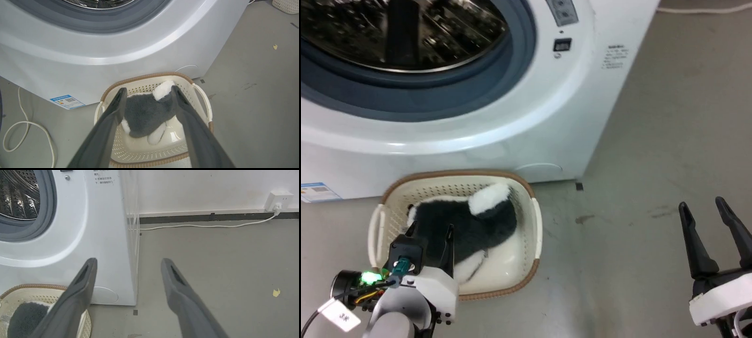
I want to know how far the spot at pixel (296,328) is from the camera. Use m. 0.540
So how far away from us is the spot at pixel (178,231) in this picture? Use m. 0.899
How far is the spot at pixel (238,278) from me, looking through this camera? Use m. 0.677
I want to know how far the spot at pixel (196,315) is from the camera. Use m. 0.075
